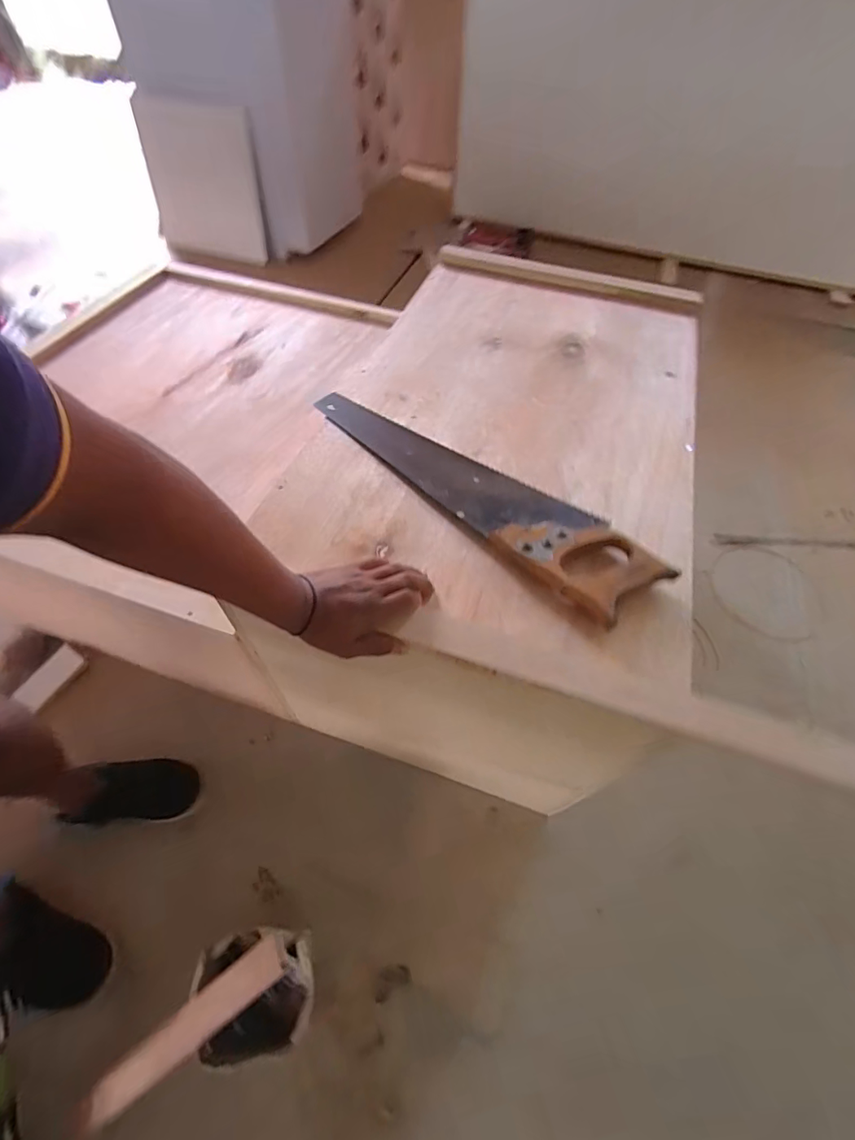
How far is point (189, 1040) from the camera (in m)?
0.577
